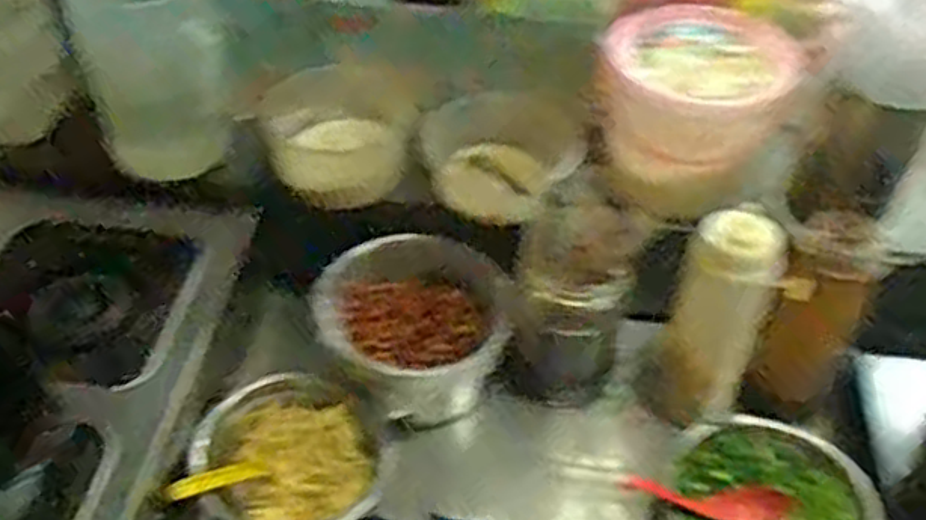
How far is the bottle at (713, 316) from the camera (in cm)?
80.5
